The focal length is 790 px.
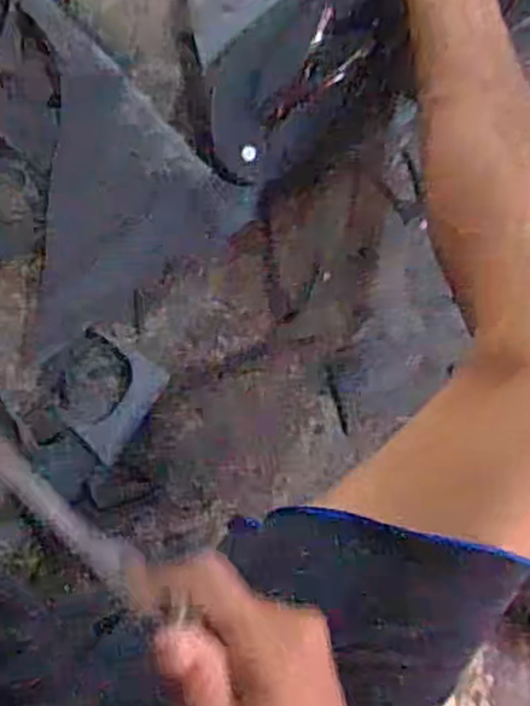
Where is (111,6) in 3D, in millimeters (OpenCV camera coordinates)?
(-131, -283, 669)

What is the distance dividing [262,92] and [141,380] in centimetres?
25.8

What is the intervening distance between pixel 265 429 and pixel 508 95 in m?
0.315

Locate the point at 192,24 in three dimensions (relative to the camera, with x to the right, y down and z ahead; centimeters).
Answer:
(-6.5, -26.9, 67.8)

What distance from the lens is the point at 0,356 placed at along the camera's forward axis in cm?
65.0

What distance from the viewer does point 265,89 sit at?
673 millimetres

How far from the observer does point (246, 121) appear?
2.213ft

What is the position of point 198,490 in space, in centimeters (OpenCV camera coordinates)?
(-6.1, 12.2, 68.1)

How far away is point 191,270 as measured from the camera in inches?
27.14

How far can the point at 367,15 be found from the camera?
2.209 ft

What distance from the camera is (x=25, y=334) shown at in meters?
0.655

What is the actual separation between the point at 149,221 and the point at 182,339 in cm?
10.4

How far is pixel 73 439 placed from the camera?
2.149 ft

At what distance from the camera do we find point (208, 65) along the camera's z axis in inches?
26.60

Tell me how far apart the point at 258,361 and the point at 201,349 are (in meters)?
0.053

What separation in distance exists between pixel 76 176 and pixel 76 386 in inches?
6.92

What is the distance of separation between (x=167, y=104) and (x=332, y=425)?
306 mm

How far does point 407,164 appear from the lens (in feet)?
2.234
